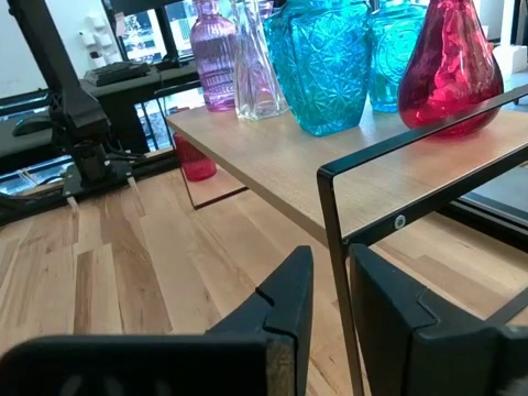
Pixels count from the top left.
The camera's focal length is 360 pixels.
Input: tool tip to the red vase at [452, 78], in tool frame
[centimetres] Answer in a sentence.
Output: It needs 8.8 cm right, 4.8 cm up and 14.4 cm forward.
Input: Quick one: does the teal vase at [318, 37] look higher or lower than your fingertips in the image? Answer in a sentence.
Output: The teal vase at [318, 37] is higher in the image.
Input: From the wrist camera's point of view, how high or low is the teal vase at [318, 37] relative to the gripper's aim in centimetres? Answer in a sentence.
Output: Shift 7.4 cm up to line up.
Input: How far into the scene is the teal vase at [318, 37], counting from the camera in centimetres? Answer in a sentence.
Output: The camera is 25.2 cm from the teal vase at [318, 37].
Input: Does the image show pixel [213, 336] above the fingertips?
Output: No.
